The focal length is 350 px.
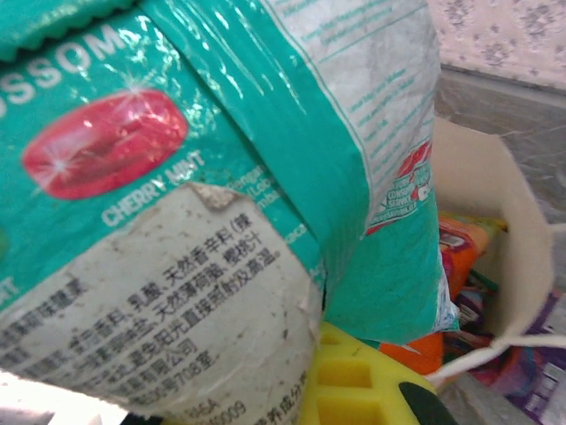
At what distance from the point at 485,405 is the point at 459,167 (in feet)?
0.831

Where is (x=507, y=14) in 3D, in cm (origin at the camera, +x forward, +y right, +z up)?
(46.2, 30.1, 26.8)

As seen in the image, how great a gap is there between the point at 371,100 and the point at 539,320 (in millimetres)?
387

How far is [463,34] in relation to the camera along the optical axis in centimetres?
53.8

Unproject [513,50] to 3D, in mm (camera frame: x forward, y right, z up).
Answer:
(496, 333, 235)

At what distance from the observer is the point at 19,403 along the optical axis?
2.000 ft

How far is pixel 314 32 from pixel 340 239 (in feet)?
0.118

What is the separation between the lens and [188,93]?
0.049 meters

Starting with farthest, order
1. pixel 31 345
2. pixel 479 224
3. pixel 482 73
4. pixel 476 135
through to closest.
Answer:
1. pixel 482 73
2. pixel 479 224
3. pixel 476 135
4. pixel 31 345

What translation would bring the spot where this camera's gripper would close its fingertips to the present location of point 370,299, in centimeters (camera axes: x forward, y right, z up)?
(1.9, 2.7, 0.7)

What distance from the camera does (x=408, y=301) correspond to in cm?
11.8

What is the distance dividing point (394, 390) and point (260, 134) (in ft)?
0.161

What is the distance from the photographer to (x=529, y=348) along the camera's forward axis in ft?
1.093

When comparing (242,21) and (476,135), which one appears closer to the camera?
(242,21)

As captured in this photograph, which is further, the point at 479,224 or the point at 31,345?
the point at 479,224

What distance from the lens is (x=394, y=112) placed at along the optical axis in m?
0.069

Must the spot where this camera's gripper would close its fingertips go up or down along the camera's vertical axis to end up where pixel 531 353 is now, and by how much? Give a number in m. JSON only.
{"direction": "down", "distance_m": 0.101}

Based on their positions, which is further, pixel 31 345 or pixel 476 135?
pixel 476 135

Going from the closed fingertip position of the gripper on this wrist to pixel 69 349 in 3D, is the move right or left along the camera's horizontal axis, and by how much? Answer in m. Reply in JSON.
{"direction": "left", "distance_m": 0.028}

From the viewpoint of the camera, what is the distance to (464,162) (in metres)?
0.281

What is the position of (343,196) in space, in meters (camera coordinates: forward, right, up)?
(0.062, 0.011, 0.003)

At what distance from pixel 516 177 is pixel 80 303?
0.261 meters

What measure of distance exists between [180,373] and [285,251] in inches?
0.89

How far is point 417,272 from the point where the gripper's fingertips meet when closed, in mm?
49

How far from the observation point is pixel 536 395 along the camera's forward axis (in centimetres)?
32.2

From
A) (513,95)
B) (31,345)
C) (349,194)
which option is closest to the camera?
(31,345)

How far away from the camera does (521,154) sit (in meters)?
0.465
